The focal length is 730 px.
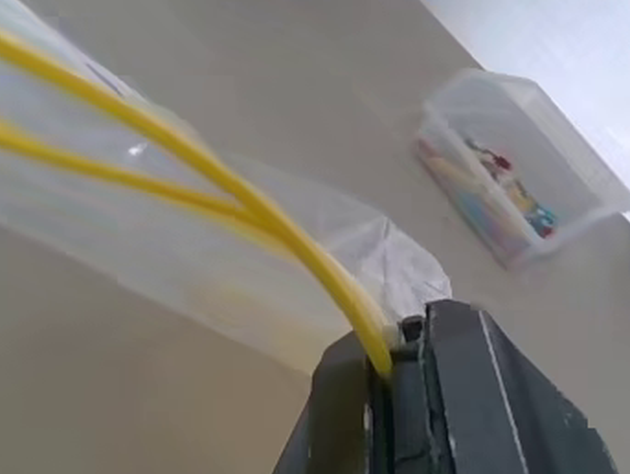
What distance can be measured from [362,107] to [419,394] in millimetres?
295

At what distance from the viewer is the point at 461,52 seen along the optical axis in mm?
546

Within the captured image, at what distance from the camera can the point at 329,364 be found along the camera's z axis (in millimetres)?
81

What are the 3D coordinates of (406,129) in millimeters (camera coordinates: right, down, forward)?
(48, -55, 376)

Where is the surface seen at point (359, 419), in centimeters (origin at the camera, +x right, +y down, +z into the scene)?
(0.4, 1.8, 7.1)

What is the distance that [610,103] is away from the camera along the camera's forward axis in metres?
0.739

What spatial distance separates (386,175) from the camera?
0.324 m

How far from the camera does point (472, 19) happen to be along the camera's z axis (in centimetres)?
80.8

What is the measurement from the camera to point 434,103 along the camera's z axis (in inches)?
14.75

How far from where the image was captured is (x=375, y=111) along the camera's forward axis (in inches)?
14.30

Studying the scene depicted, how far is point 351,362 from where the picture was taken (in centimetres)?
8.0

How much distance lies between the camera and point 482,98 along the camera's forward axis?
0.410m

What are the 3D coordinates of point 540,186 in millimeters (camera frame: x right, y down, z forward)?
(133, -30, 422)
